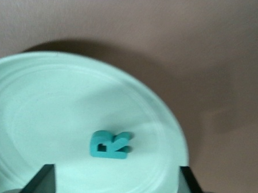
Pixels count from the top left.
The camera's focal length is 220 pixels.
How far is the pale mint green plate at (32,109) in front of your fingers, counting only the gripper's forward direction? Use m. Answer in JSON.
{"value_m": 0.029}
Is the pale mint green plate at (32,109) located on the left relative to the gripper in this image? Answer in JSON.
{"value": true}
